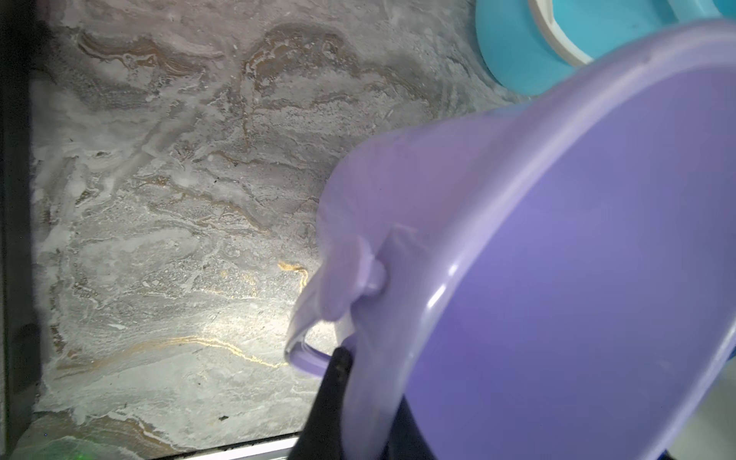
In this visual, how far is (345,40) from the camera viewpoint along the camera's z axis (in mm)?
241

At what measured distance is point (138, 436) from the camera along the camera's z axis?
0.217 meters

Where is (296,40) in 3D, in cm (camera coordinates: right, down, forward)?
(-6.1, -15.0, 22.8)

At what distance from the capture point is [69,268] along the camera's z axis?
19.2cm

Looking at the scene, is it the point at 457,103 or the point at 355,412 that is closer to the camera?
the point at 355,412

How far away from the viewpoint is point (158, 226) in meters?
0.209

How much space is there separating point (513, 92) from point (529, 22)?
92mm

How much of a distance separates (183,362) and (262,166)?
0.568 ft

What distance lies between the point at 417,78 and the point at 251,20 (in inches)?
6.40

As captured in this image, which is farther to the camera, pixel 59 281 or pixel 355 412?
pixel 59 281

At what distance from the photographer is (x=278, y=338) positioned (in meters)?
0.248

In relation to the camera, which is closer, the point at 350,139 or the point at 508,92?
the point at 350,139

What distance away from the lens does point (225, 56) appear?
211mm

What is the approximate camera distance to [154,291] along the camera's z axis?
8.34 inches

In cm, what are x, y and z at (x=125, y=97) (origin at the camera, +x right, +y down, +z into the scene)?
(-17.9, -8.7, 19.2)

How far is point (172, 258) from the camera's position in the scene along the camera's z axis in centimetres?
21.4

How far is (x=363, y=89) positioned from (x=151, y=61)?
173 millimetres

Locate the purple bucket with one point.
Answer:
(577,258)
